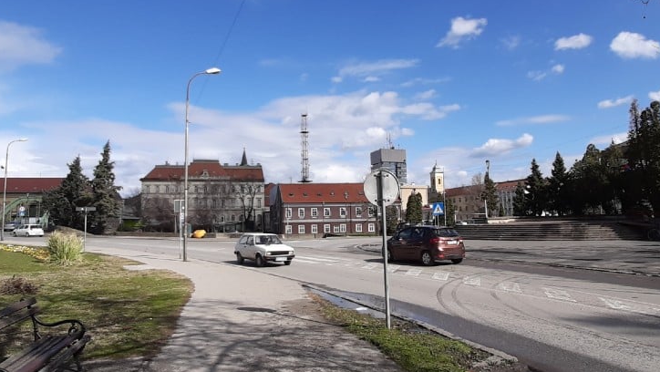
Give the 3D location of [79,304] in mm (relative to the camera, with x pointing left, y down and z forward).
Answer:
(5317, 2505, 9964)

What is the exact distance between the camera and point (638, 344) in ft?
23.0

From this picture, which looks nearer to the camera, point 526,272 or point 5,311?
point 5,311

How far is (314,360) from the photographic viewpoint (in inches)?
231

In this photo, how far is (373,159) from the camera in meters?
58.1

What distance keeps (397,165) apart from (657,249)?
49.1 metres

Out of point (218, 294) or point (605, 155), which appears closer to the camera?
point (218, 294)

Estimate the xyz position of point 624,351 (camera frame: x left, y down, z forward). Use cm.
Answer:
(-402, 226, 665)

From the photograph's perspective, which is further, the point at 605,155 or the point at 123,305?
the point at 605,155

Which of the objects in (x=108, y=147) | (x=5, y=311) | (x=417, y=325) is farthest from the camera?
(x=108, y=147)

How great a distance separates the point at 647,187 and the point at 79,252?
38.0 metres

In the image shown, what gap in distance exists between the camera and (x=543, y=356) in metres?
6.47

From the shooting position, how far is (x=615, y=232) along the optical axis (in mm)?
35176

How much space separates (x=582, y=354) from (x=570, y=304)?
4.23 metres

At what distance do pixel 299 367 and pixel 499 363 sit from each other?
248cm

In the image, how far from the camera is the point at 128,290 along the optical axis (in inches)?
480

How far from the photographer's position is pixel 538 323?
8511 mm

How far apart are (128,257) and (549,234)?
30.0m

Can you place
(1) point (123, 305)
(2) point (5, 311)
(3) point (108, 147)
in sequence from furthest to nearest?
(3) point (108, 147) > (1) point (123, 305) > (2) point (5, 311)

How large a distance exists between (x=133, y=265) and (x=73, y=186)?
58618mm

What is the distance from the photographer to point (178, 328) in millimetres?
7593

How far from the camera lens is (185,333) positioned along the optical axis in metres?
7.26

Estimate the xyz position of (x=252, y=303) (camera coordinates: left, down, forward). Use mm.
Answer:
(1661, 2510, 10175)
